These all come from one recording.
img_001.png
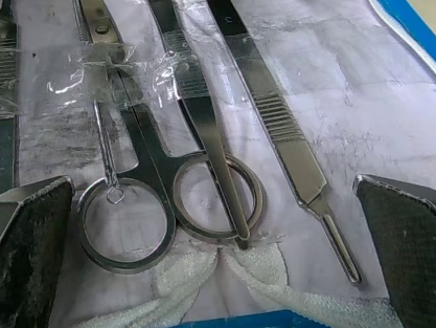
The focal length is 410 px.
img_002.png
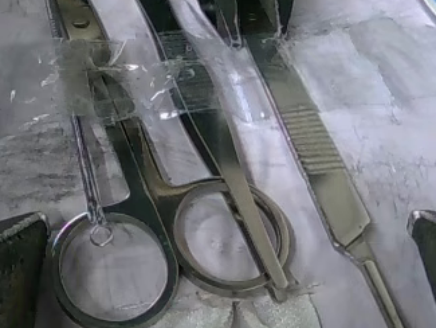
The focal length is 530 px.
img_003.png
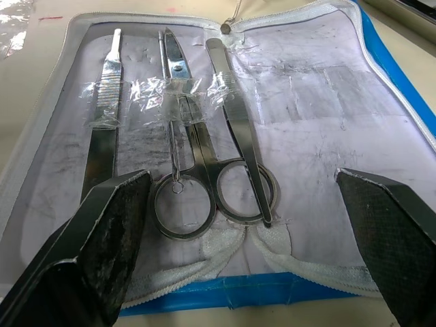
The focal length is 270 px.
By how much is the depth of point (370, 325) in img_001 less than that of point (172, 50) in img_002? 5.6 centimetres
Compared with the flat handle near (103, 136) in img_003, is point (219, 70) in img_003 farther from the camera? Yep
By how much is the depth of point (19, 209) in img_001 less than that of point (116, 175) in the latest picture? 3.0 centimetres
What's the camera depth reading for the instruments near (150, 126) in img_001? 11.5 centimetres
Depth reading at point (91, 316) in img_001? 8.4 centimetres
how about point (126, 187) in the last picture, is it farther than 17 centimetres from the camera Nope
